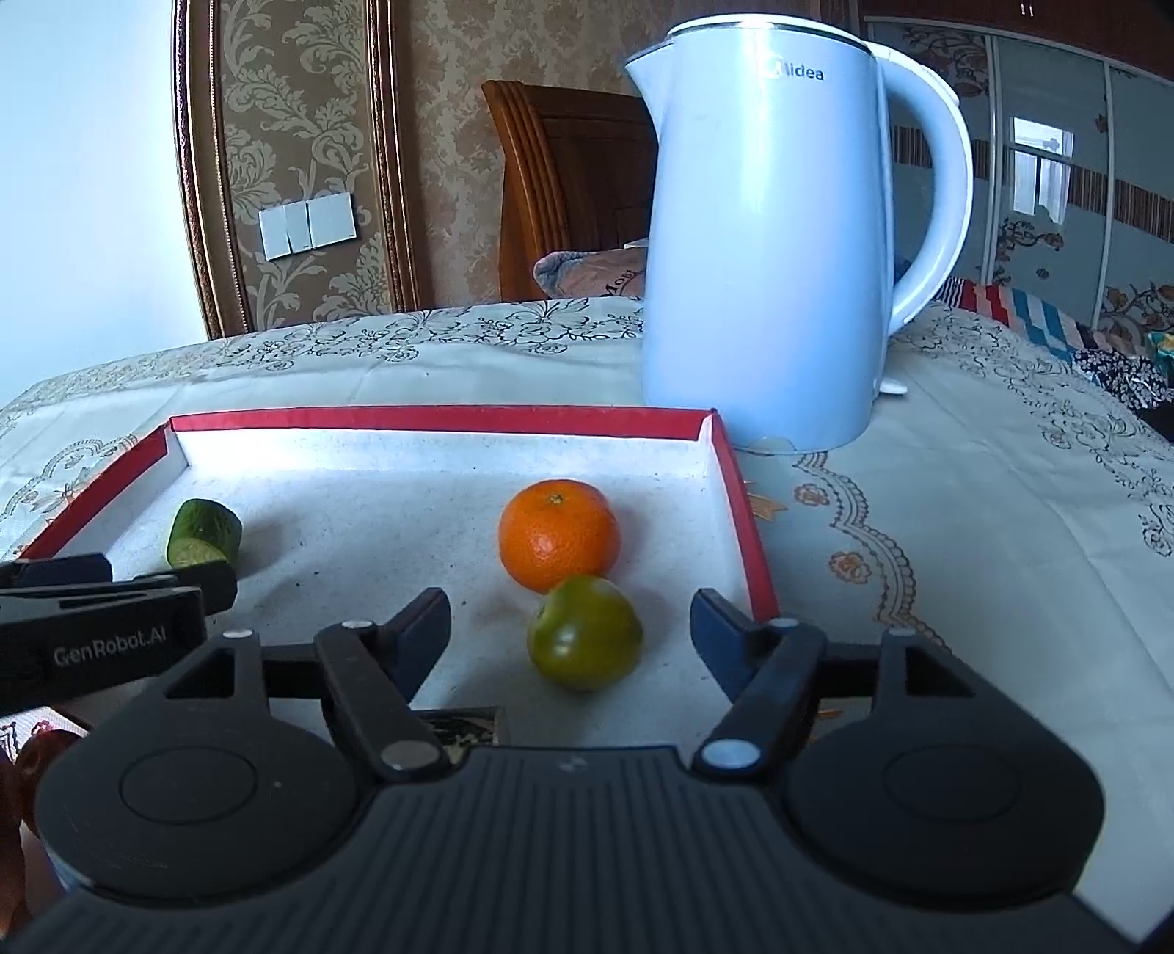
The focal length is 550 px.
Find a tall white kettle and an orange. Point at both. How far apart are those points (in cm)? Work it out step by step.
Tall white kettle: pixel (771, 243), depth ≈ 24.2 cm
Orange: pixel (560, 534), depth ≈ 17.8 cm
Offset across the image ≈ 16.7 cm
Depth offset = 24.2 − 17.8 = 6.4 cm
Total distance = √(offset across the image² + depth offset²) = √(16.7² + 6.4²) = 17.9 cm
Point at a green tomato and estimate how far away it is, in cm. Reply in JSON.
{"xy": [585, 632], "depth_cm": 14.2}
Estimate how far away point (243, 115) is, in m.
0.65
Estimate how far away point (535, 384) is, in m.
0.36
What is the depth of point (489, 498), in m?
0.24
